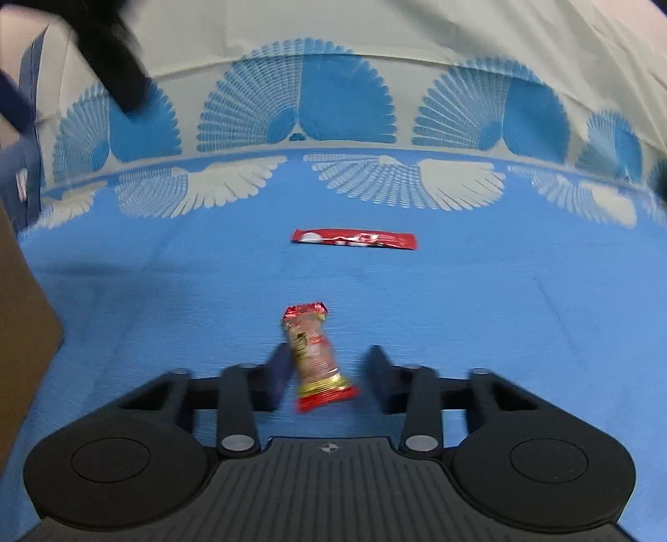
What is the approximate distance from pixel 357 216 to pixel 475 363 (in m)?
0.177

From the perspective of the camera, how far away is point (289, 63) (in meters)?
0.333

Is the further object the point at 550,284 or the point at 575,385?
the point at 550,284

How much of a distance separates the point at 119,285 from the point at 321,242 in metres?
0.172

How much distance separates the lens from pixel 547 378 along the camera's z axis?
14.0 cm

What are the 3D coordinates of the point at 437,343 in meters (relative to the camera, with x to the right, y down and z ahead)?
(0.060, 0.036, 0.167)

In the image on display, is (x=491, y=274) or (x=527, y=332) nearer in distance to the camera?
(x=527, y=332)

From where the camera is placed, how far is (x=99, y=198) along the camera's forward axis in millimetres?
366

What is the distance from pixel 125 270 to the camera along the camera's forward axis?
0.230 meters

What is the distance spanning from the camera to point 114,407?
0.199 feet

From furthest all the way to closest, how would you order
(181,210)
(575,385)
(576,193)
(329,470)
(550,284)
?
1. (576,193)
2. (181,210)
3. (550,284)
4. (575,385)
5. (329,470)

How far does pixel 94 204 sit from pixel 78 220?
0.037m

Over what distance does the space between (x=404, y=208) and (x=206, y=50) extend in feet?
1.114

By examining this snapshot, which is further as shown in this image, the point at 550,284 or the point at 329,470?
the point at 550,284

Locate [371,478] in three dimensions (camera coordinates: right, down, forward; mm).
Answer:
(7, 35, 47)

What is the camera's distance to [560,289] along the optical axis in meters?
0.197

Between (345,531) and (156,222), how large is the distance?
34.1 centimetres

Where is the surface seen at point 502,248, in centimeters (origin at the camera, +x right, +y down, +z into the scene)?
(14.9, -2.7, 24.1)

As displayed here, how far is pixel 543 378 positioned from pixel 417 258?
12.8 centimetres

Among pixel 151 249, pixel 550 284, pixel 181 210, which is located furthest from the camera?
pixel 181 210

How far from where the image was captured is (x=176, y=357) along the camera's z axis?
16.0 cm

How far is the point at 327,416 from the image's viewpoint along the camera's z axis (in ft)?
0.438

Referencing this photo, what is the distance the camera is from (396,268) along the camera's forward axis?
8.71 inches
